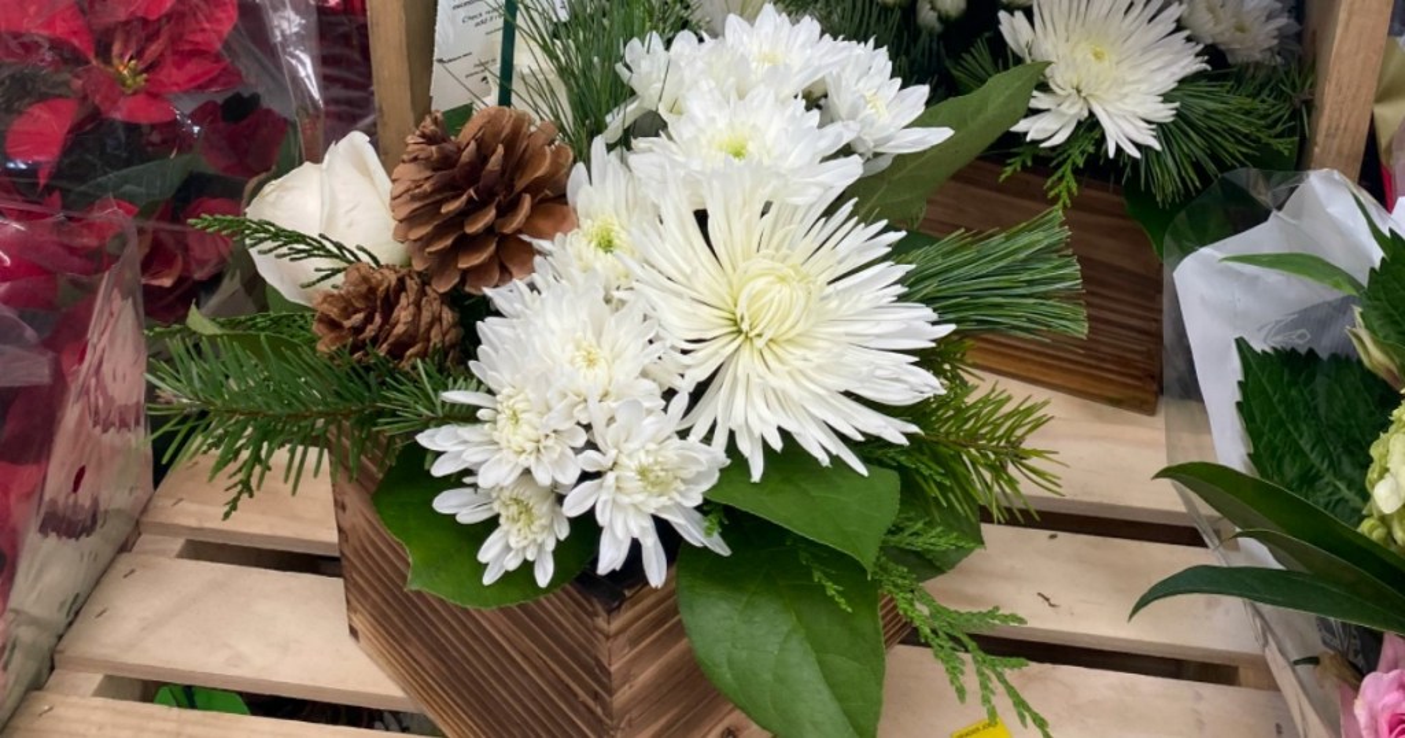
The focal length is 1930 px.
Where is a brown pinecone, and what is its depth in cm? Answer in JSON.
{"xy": [480, 196], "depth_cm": 66.3}
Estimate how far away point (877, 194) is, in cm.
72.7
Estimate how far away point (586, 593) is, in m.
0.657
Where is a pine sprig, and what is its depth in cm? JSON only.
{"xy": [288, 405], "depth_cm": 65.5}
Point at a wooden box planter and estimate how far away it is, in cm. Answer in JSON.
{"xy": [1105, 287], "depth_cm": 91.0}
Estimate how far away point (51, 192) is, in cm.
84.0
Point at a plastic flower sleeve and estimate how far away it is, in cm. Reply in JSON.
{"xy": [1265, 327], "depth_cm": 77.9}
